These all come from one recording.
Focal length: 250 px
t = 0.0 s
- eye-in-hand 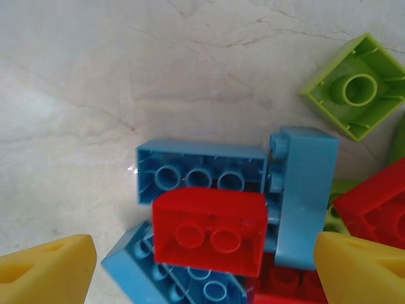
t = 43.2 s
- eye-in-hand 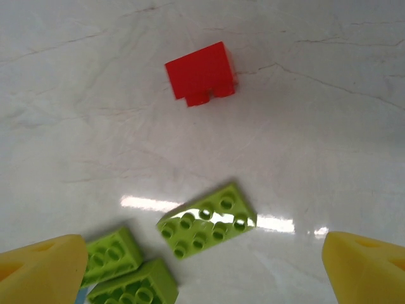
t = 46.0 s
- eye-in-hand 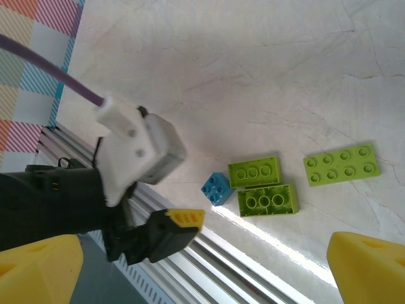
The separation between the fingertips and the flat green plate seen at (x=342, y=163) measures 20.9 centimeters.
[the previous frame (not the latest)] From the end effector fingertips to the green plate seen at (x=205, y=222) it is 7.3 centimeters.
